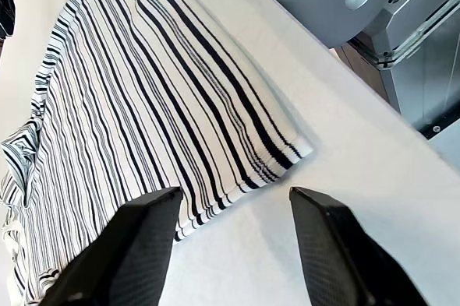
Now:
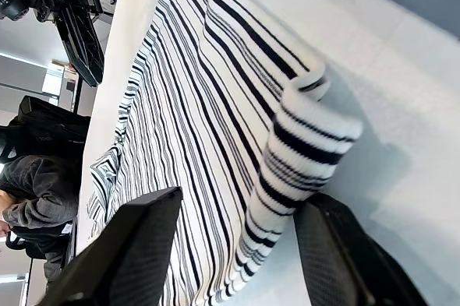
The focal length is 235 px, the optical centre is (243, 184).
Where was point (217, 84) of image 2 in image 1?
[152, 59]
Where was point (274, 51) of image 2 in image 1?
[204, 38]
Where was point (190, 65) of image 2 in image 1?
[122, 38]
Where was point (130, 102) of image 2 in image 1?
[50, 71]
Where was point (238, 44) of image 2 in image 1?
[171, 24]
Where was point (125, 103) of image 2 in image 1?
[43, 72]
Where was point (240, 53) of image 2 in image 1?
[172, 32]
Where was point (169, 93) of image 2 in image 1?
[99, 64]
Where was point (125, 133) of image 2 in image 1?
[44, 106]
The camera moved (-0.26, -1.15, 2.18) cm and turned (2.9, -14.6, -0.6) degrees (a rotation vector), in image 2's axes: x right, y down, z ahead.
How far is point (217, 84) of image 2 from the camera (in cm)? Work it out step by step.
Match in image 1: (152, 59)
Lens distortion: small
With the camera's turn undone = (152, 59) rotated by (-2.9, 14.6, 0.6) degrees = (218, 80)
Shift in y = 80 - 84 = -4 px, too small to triangulate
Depth by eye ≈ 14.9 cm
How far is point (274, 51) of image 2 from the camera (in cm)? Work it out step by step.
Match in image 1: (204, 38)
Lens distortion: small
With the camera's turn undone = (204, 38) rotated by (-2.9, 14.6, 0.6) degrees = (266, 55)
Shift in x = 266 - 274 = -8 px, too small to triangulate
Depth by eye ≈ 11.3 cm
